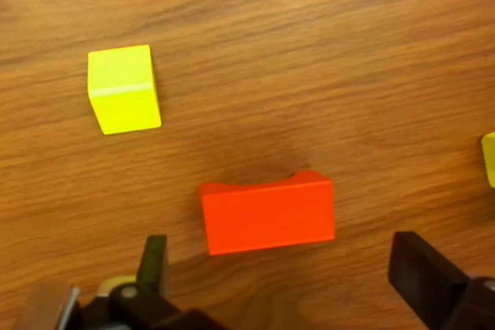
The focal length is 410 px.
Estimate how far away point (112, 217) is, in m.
0.222
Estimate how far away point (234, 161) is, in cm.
21.9
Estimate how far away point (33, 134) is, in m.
0.209
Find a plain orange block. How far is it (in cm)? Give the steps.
Location: (275, 214)
Opposite edges: (204, 219), (332, 203)
Span in the image = √((332 − 204)² + (219 − 203)²) = 129 px
Real span ≈ 5.9 cm
Distance = focal length × real span / span in the image = 410 × 5.9 / 129 = 18.8 cm
